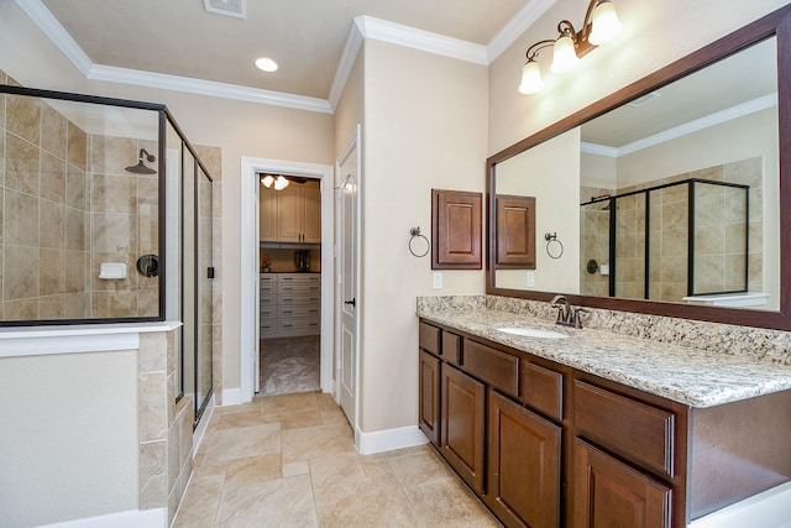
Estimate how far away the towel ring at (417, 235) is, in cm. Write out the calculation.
Edges: (418, 226), (418, 258)
Real size: about 22.1 cm
Size in the image = 258 - 226 = 32 px
Focal length: about 340 px
Depth = focal length * real size / size in the image = 340 * 22.1 / 32 = 234.8 cm
